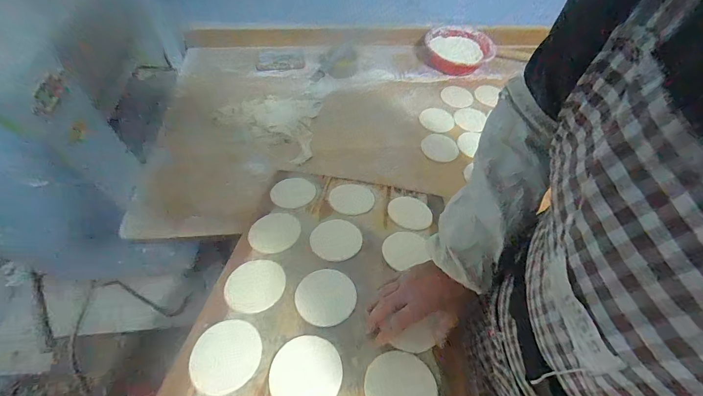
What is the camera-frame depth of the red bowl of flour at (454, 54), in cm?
100.9
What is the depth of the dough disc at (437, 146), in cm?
83.4
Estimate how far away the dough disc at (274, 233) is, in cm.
59.6
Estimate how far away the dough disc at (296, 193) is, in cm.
68.0
